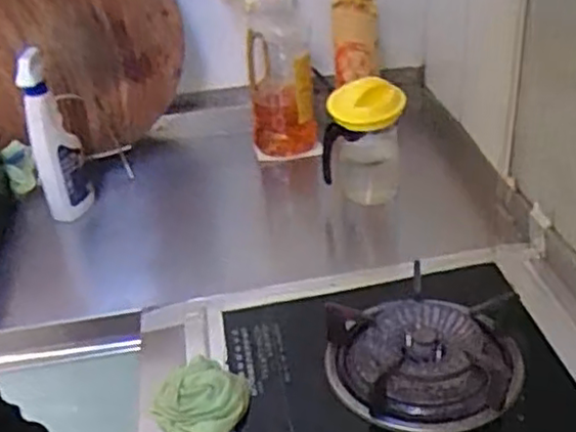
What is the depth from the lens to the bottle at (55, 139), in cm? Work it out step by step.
Edges: (27, 47), (76, 220)
Actual size across the line of sight ≈ 26.2 cm
Size in pixels = √((76 − 27)² + (220 − 47)²) = 180 px
Focal length ≈ 700 px
Depth = focal length × actual size ÷ size in pixels = 700 × 26.2 ÷ 180 = 101.9 cm
